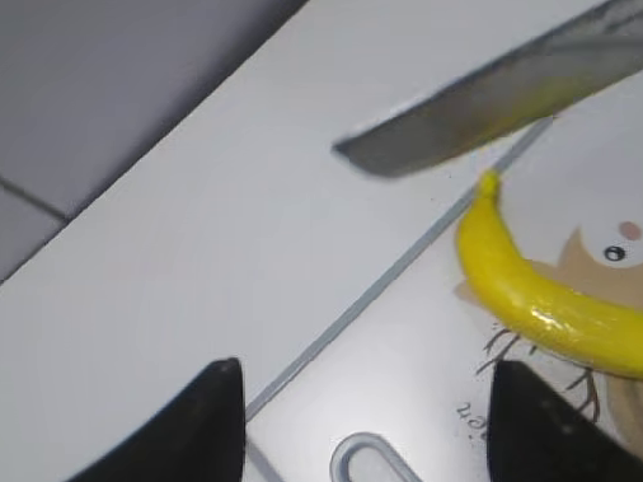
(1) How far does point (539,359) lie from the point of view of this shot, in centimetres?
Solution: I'd say 34.5 cm.
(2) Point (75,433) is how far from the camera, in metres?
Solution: Looks like 0.411 m.
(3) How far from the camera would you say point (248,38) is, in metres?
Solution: It's 0.488 m away.
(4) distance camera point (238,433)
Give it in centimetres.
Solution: The depth is 11.3 cm.
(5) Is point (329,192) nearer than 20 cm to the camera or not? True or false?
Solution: false
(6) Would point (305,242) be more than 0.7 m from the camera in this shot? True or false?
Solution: false
